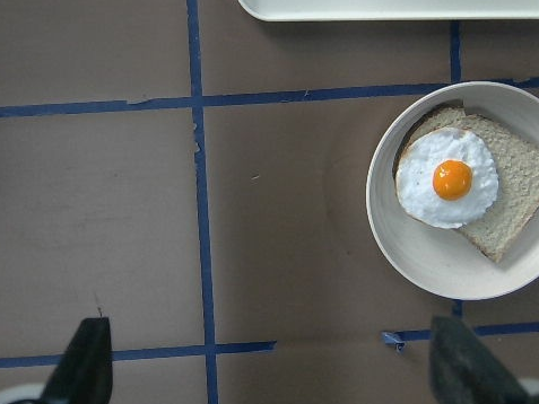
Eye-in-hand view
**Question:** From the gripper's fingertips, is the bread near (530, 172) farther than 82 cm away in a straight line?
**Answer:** no

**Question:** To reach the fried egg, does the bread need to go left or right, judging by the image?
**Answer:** left

